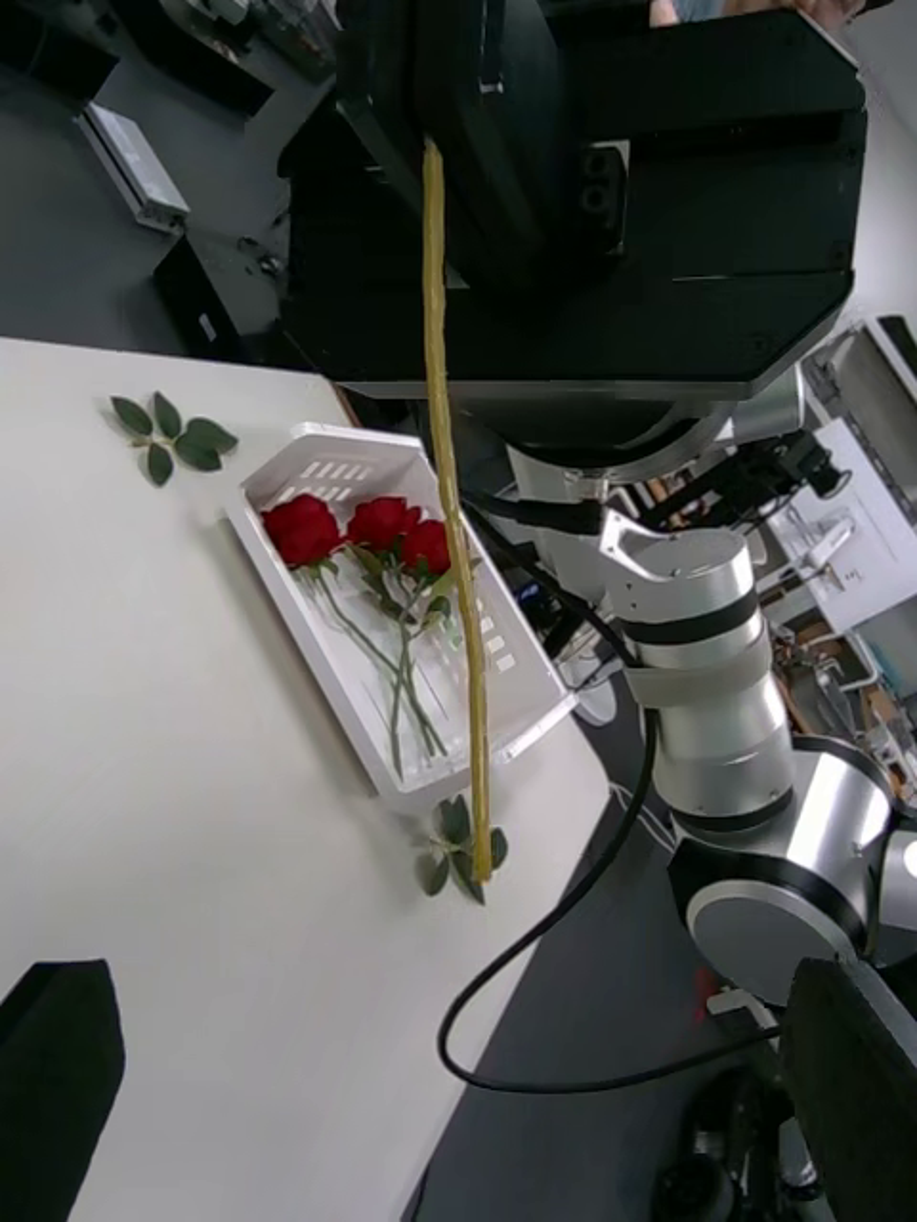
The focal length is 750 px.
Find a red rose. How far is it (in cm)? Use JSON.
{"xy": [306, 527], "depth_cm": 71.3}
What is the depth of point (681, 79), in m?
0.14
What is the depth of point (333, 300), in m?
0.16
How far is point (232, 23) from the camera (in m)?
3.26
